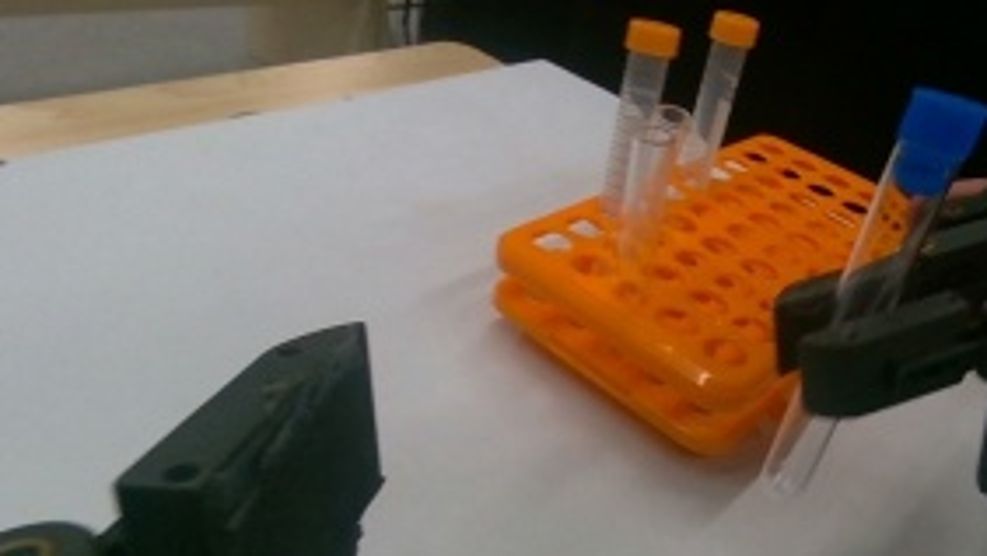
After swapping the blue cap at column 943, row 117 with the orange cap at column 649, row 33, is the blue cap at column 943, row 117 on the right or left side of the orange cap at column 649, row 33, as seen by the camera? left
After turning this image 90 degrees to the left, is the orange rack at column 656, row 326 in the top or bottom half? top
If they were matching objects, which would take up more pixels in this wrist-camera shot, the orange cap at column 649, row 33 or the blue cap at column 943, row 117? the blue cap
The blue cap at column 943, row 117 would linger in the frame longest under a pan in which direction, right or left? right
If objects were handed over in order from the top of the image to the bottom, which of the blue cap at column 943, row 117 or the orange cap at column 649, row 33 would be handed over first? the orange cap
